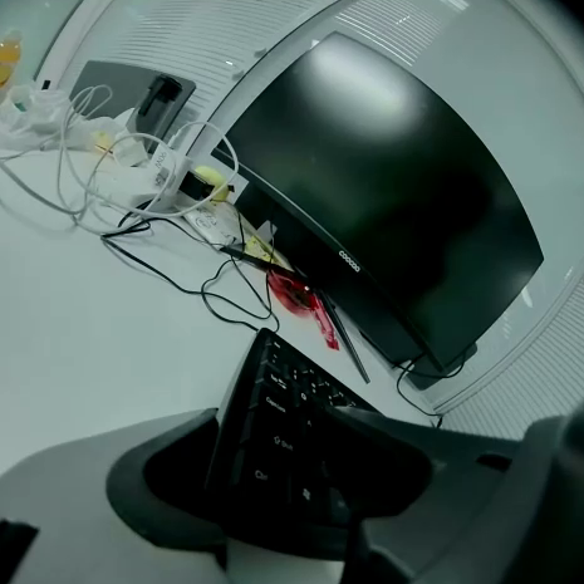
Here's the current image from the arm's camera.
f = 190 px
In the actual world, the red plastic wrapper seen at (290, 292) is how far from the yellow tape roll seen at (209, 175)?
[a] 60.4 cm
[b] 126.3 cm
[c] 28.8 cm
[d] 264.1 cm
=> c
